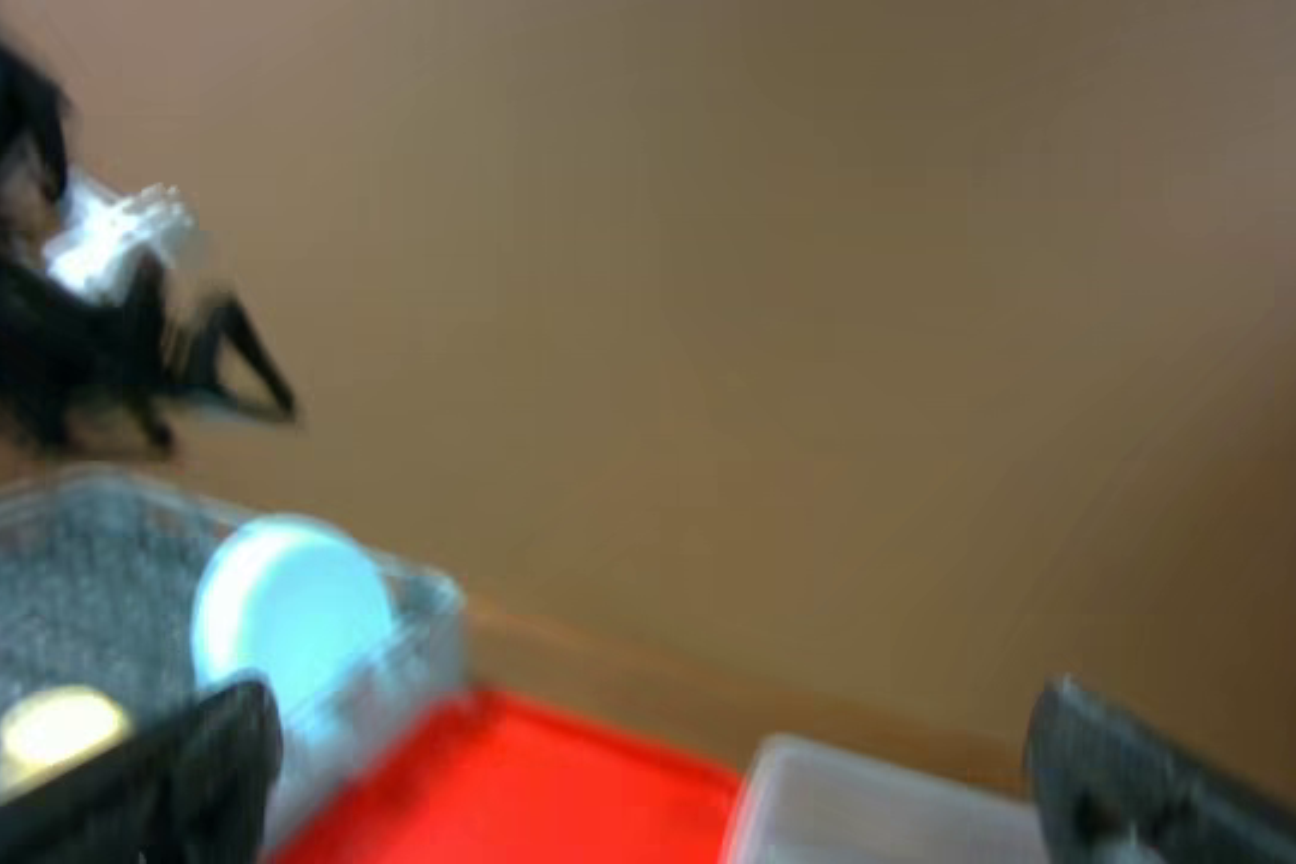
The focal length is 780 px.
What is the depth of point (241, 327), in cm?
39.4
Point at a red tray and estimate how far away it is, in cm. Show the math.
Location: (512, 783)
Edges: (363, 777), (738, 777)
Size in pixels = 738 - 363 = 375 px
Real size: about 29.9 cm
Distance from the camera = focal length * real size / size in pixels = 780 * 29.9 / 375 = 62.2 cm
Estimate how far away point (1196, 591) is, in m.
0.648
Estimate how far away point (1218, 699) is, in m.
0.663
